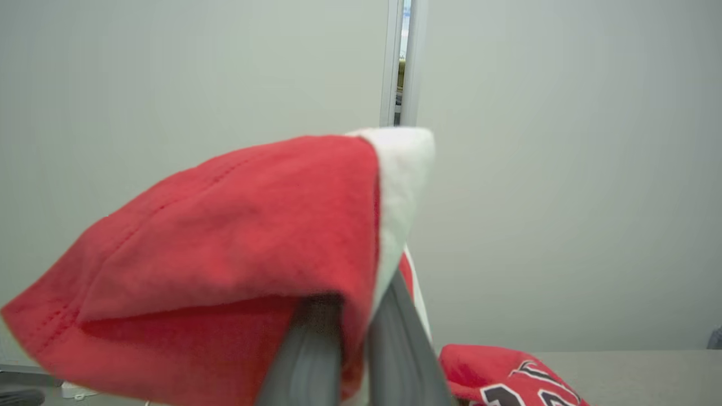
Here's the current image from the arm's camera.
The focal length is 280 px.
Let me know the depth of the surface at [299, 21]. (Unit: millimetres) Approximately 545 millimetres.
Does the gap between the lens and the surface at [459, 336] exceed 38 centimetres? yes
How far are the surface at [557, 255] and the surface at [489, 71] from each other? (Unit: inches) Straight line: 20.2 inches.
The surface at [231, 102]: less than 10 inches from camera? no
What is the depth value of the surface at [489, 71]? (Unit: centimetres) It's roughly 60.1 centimetres from the lens.
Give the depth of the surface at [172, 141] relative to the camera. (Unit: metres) Depth: 0.572 metres.
